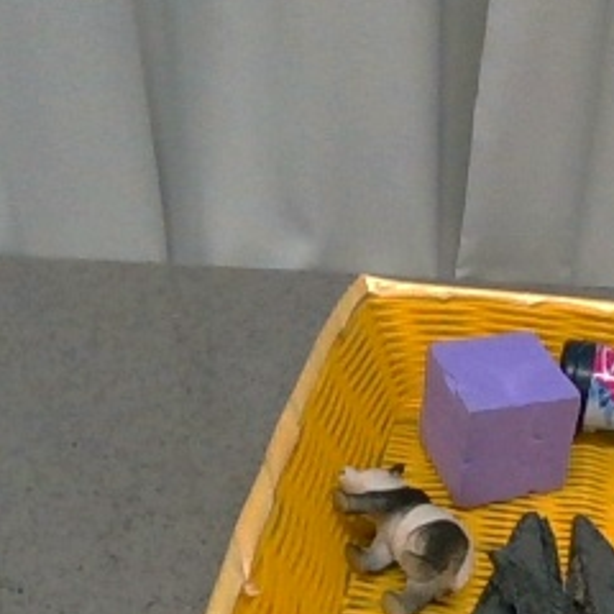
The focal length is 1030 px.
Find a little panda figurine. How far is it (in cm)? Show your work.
Pixel: (423, 535)
Endpoints: (354, 564), (433, 507)
Apparent span = sqrt((433 - 354)^2 + (564 - 507)^2) = 97 px
Real span ≈ 4.4 cm
Depth = focal length * real span / apparent span = 1030 * 4.4 / 97 = 46.7 cm
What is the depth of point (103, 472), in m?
0.52
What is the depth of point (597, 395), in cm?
51.9
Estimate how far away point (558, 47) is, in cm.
59.3
